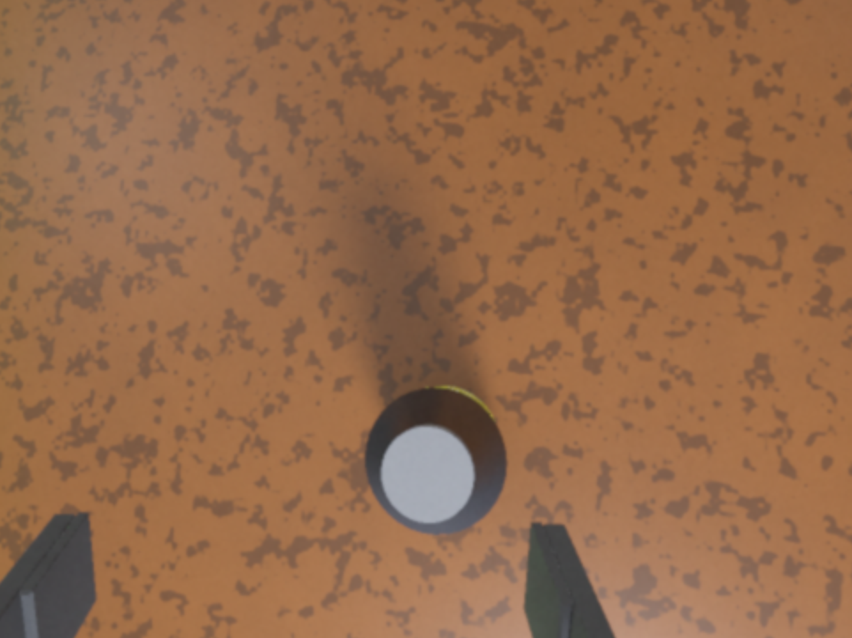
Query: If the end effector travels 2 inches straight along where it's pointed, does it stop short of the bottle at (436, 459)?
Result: yes
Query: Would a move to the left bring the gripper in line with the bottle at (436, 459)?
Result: no
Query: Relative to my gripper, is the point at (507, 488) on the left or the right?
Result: right
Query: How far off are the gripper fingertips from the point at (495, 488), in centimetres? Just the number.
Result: 14.6
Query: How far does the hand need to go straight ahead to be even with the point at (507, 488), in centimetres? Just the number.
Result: 20.6
